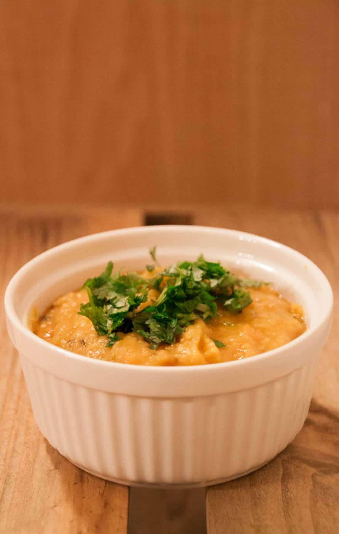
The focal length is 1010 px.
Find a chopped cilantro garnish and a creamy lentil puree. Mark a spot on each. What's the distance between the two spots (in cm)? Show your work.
Chopped cilantro garnish: pixel (170, 304), depth ≈ 33.3 cm
Creamy lentil puree: pixel (190, 344), depth ≈ 31.7 cm
Gap in the image plane ≈ 1.3 cm
Depth gap = 33.3 − 31.7 = 1.6 cm
Straight-line distance = √(gap in the image plane² + depth gap²) = √(1.3² + 1.6²) = 2.1 cm
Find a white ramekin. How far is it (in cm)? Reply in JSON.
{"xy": [156, 397], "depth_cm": 29.6}
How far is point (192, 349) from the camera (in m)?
0.314
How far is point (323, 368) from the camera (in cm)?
38.0
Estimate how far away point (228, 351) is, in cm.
32.2
